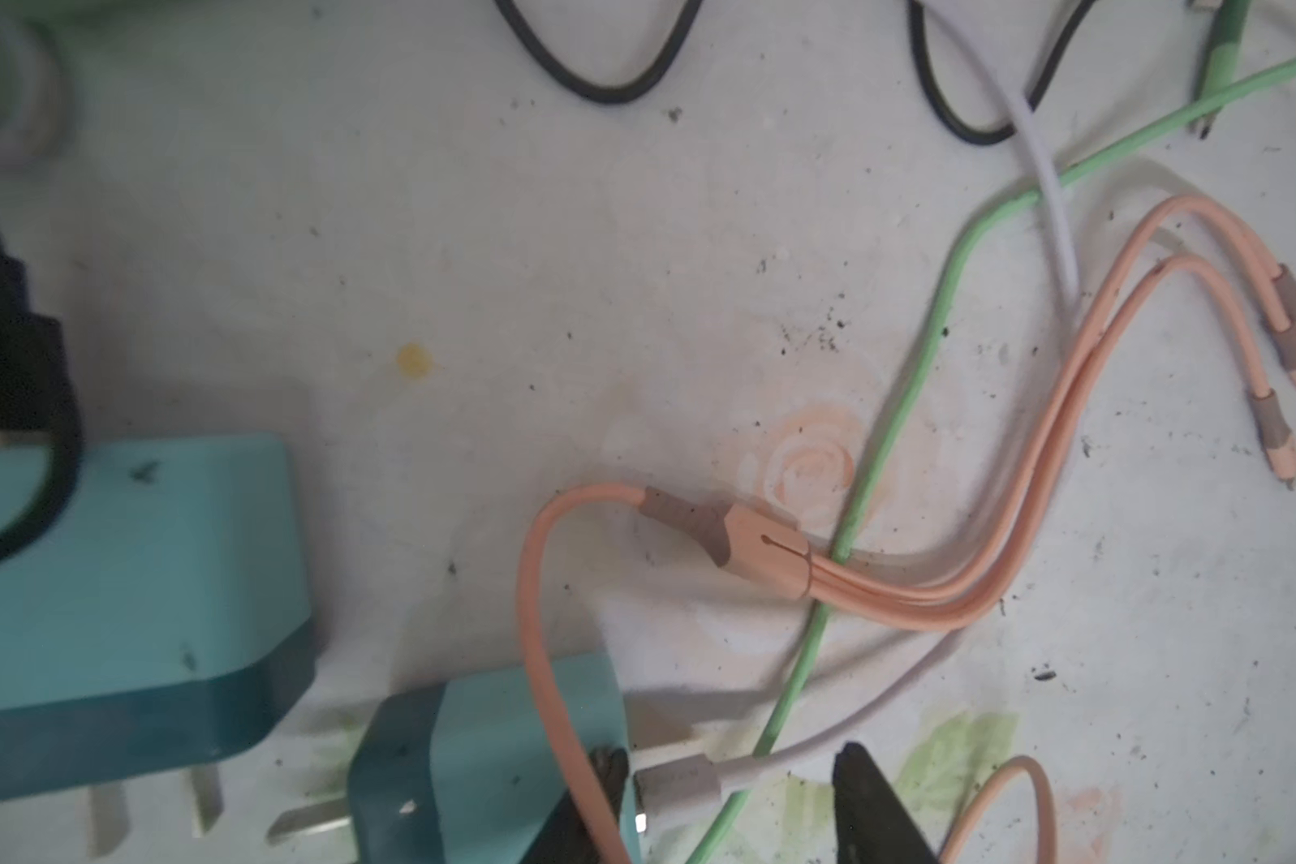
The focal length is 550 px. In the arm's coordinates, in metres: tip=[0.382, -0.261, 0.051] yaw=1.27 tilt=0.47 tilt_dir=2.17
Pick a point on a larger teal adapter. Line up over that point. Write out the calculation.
Larger teal adapter: pixel (139, 573)
Where the gripper would land: (678, 684)
Offset right in the picture ≈ -0.081 m
Offset up in the picture ≈ 0.040 m
Picture right, in the arm's axes = (cos(yaw), sin(yaw)) = (cos(1.27), sin(1.27)) = (0.296, 0.955)
Picture up, in the arm's axes = (-sin(yaw), cos(yaw)) = (-0.955, 0.296)
Move = offset right × picture right + offset up × picture up = -0.081 × (0.296, 0.955) + 0.040 × (-0.955, 0.296) = (-0.062, -0.066) m
Goal = tip + move = (0.382, -0.261) + (-0.062, -0.066) = (0.320, -0.327) m
Length of the move = √((-0.062)² + (-0.066)²) = 0.091 m
Lined up before the move (within 0.02 m)? 0.091 ≥ 0.02, so no
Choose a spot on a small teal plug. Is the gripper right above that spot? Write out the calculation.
Small teal plug: pixel (484, 759)
Where the gripper would land: (678, 684)
Offset right in the picture ≈ -0.039 m
Offset up in the picture ≈ 0.006 m, ignoring height (the point only appears below the landing spot because of the viewpoint)
Picture right, in the arm's axes = (cos(yaw), sin(yaw)) = (cos(1.27), sin(1.27)) = (0.296, 0.955)
Picture up, in the arm's axes = (-sin(yaw), cos(yaw)) = (-0.955, 0.296)
Move = offset right × picture right + offset up × picture up = -0.039 × (0.296, 0.955) + 0.006 × (-0.955, 0.296) = (-0.017, -0.035) m
Goal = tip + move = (0.382, -0.261) + (-0.017, -0.035) = (0.365, -0.296) m
Length of the move = √((-0.017)² + (-0.035)²) = 0.039 m
Lined up (within 0.02 m)? 0.039 ≥ 0.02, so no
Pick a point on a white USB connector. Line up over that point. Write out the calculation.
White USB connector: pixel (679, 784)
Where the gripper would land: (678, 684)
Offset right in the picture ≈ -0.003 m
Offset up in the picture ≈ -0.013 m
Picture right, in the arm's axes = (cos(yaw), sin(yaw)) = (cos(1.27), sin(1.27)) = (0.296, 0.955)
Picture up, in the arm's axes = (-sin(yaw), cos(yaw)) = (-0.955, 0.296)
Move = offset right × picture right + offset up × picture up = -0.003 × (0.296, 0.955) + (-0.013) × (-0.955, 0.296) = (0.012, -0.007) m
Goal = tip + move = (0.382, -0.261) + (0.012, -0.007) = (0.394, -0.268) m
Length of the move = √(0.012² + (-0.007)²) = 0.014 m
Lined up before the move (within 0.02 m)? 0.014 < 0.02, so yes
